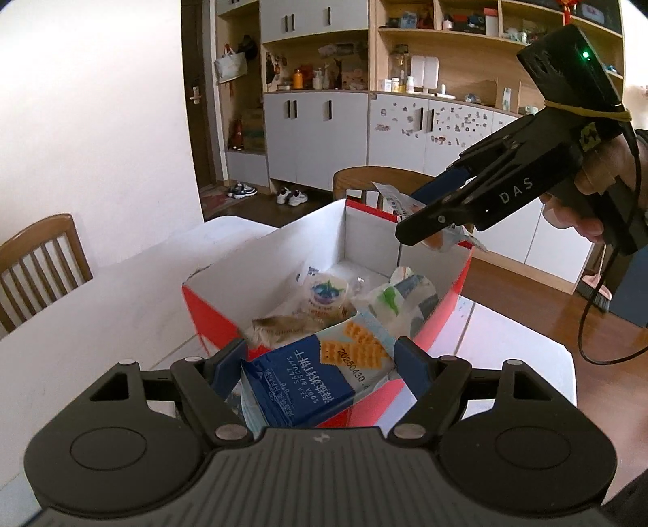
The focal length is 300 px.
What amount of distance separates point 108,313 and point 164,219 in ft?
3.079

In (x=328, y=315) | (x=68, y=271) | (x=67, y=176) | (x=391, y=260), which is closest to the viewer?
(x=328, y=315)

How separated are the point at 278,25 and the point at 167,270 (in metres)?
2.343

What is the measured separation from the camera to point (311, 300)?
0.371 m

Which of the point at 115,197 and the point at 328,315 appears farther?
the point at 115,197

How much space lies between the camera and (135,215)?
1082mm

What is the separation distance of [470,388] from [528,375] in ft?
0.068

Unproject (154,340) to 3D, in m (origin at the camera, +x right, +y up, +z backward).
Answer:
(-0.227, -0.097, -0.362)

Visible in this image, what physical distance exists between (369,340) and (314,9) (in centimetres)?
240.6

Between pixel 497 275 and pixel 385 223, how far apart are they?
173.3cm

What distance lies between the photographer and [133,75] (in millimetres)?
821

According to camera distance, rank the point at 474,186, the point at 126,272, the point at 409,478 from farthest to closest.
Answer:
the point at 126,272 → the point at 474,186 → the point at 409,478

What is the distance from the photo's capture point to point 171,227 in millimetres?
1259

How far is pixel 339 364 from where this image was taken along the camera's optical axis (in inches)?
5.42

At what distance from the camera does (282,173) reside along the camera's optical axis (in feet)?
8.525

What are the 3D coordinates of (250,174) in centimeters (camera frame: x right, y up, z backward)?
(-70.3, 95.2, -285.6)

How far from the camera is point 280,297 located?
16.45 inches

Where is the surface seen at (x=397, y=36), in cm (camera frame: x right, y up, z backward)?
(52.4, 160.2, -157.4)

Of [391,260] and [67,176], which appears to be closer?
[391,260]

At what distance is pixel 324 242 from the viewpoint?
0.455m

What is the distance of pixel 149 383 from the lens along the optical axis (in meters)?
0.083

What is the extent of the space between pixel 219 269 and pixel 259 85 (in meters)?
2.771

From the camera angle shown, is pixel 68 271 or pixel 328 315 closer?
pixel 328 315
